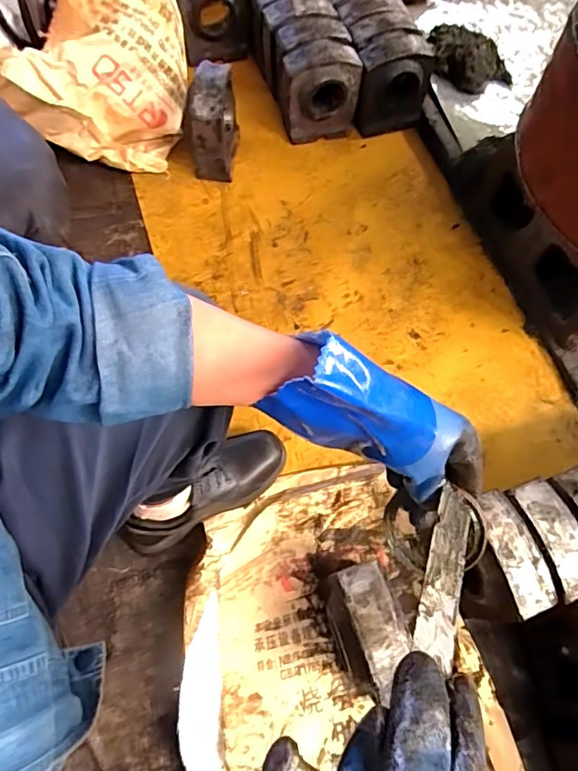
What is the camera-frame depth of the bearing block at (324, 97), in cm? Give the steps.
Opposite edges: (316, 40), (316, 139)
True size across the view ≈ 21.9 cm
Size in pixels = 139 - 40 = 99 px
Focal length ≈ 500 px
Distance from the camera = focal length × true size / size in pixels = 500 × 21.9 / 99 = 110.6 cm
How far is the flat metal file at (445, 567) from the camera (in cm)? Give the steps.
Opposite edges: (453, 486), (432, 658)
True size across the view ≈ 12.5 cm
Size in pixels = √((453 - 432)² + (658 - 486)²) = 173 px
Distance from the camera = focal length × true size / size in pixels = 500 × 12.5 / 173 = 36.1 cm
